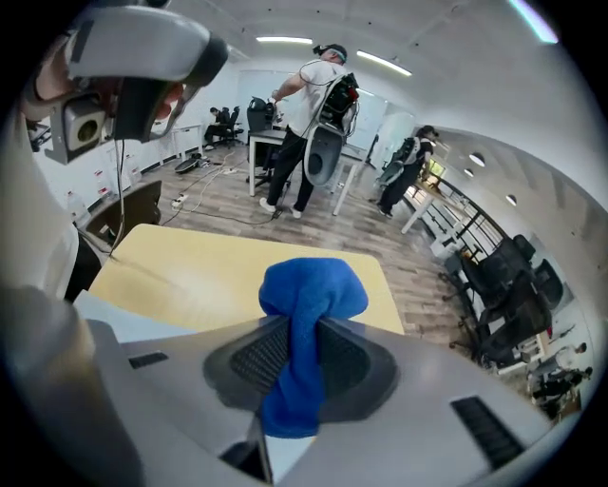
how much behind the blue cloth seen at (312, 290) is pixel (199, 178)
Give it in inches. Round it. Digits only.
71
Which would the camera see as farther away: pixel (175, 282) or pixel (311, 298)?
pixel (175, 282)
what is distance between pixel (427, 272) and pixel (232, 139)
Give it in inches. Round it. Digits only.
240
